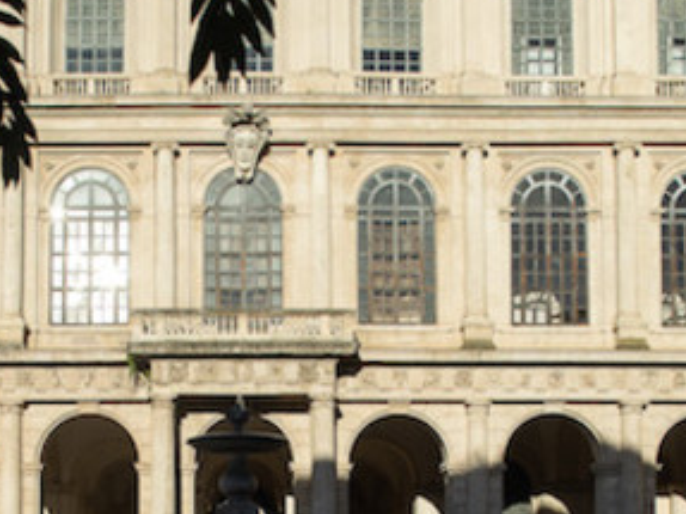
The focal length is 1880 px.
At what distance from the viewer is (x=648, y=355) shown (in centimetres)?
4116

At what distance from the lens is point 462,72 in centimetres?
4260

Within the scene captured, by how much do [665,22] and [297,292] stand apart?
1056cm

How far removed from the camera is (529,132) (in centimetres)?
4212

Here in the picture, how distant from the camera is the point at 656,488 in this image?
1796 inches

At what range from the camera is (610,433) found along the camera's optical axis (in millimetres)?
41372

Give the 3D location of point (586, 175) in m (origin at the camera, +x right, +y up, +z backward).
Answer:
(5.42, 1.81, -42.25)

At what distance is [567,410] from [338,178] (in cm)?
716

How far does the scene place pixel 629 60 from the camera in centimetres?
4277

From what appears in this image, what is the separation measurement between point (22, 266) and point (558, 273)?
1189cm

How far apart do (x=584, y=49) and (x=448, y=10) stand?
10.6ft

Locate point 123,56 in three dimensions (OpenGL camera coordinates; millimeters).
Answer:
(-5003, 4572, -42599)

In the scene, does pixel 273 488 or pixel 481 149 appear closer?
pixel 481 149

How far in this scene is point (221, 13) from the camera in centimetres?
679

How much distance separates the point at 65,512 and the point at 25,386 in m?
7.15

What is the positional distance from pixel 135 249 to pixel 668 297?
38.9ft

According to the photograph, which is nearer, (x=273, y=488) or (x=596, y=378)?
(x=596, y=378)

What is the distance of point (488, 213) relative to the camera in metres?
42.0

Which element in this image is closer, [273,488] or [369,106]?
[369,106]

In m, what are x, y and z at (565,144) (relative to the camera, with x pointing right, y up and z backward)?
(4.95, 2.50, -42.22)

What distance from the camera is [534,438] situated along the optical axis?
46.2 m
